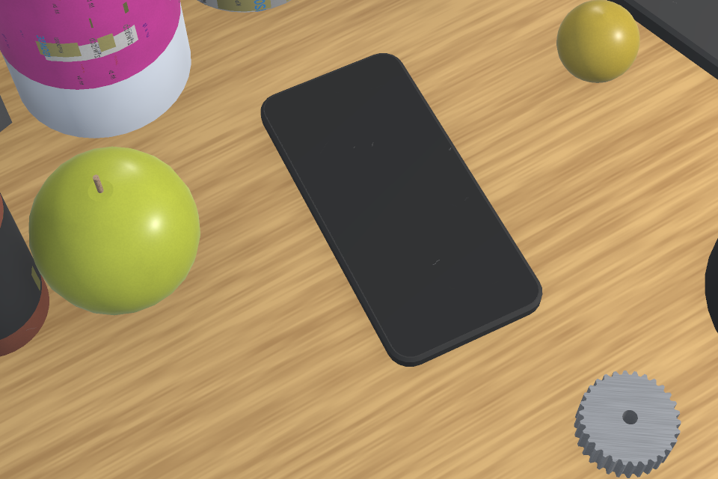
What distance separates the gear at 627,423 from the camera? 0.514m
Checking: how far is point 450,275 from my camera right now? 0.556m
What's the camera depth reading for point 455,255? 0.561m
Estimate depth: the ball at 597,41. 0.585m
